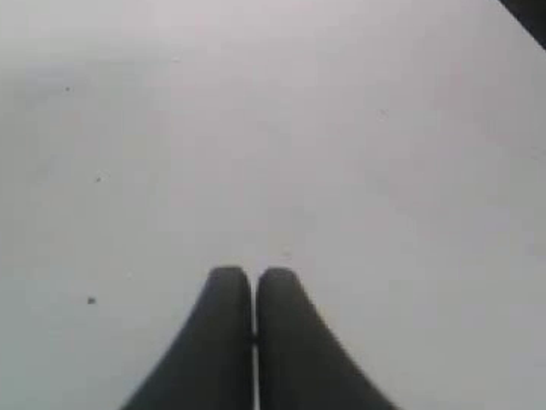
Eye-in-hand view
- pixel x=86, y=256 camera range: 36 centimeters.
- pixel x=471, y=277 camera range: 36 centimeters.
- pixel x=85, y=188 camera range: 40 centimeters.
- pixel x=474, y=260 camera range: 37 centimeters.
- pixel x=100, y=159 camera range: 42 centimeters.
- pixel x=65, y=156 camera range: 42 centimeters.
